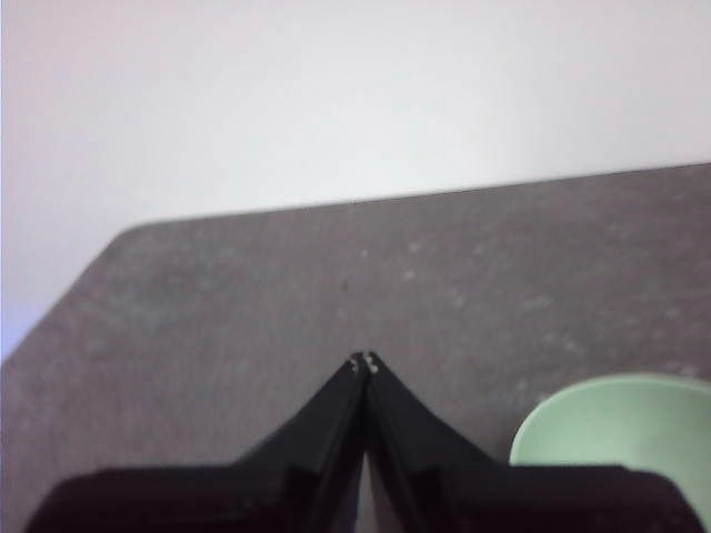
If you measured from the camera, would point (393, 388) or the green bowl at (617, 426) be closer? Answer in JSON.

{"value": "point (393, 388)"}

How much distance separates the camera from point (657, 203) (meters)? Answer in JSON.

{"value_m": 0.721}

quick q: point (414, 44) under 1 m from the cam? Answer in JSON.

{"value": true}

